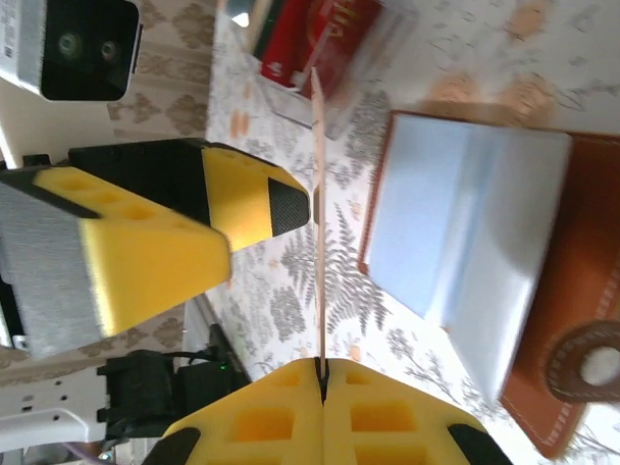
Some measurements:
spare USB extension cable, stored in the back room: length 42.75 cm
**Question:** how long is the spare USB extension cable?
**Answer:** The spare USB extension cable is 42.75 cm long.

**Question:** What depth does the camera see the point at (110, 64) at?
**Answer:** The depth is 6.4in.

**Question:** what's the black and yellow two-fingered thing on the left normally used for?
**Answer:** gripping and holding objects

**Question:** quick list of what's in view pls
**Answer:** yellow and black grippers, thin wooden stick, brown stitched case, red item in clear plastic, camera, patterned tablecloth

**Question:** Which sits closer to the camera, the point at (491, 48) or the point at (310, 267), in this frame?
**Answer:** The nearer one is the point at (491, 48).

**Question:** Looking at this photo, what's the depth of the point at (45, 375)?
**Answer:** It's 27.6in away.

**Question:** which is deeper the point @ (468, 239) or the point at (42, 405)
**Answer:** The point at (42, 405), it's more distant.

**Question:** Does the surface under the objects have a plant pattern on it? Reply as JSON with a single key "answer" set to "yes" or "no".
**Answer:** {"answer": "yes"}

